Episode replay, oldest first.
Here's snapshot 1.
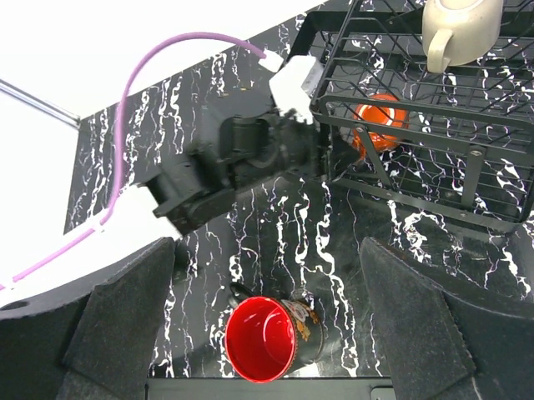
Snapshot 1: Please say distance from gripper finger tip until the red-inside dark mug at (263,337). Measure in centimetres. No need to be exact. Something like 37 cm.
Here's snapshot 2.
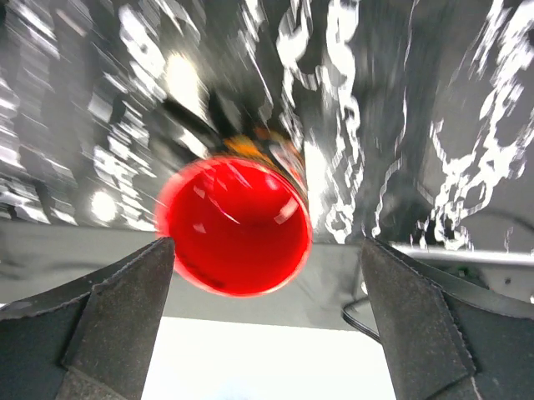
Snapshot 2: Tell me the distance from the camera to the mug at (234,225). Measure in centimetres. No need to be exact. 30 cm or so.
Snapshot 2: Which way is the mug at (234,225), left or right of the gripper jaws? For the mug at (234,225), it's left.
